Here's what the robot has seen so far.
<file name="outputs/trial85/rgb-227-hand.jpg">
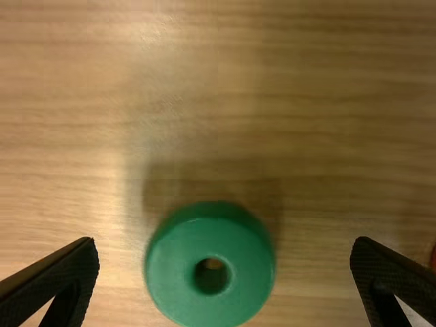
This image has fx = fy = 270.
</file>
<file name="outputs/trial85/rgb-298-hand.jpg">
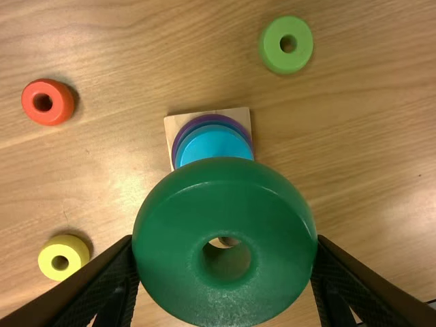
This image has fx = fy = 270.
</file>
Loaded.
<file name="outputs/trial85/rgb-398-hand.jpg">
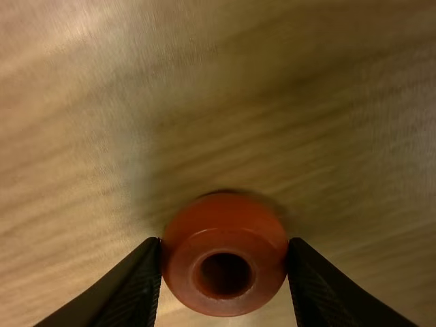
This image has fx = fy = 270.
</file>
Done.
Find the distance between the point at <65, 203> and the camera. 9.3 cm.
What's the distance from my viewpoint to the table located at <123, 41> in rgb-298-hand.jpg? 25.6 cm.
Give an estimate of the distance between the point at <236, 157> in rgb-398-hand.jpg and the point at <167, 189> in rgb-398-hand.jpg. 2.6 cm.
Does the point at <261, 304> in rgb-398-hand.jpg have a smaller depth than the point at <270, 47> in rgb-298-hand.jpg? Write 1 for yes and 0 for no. 1
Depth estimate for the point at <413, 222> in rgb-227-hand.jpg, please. 12.7 cm.
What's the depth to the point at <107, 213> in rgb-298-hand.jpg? 28.9 cm.
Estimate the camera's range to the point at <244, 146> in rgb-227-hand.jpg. 11.9 cm.
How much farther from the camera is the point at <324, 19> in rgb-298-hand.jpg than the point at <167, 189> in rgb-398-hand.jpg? 17.7 cm.
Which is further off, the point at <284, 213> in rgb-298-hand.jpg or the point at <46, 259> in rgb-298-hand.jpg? The point at <46, 259> in rgb-298-hand.jpg.
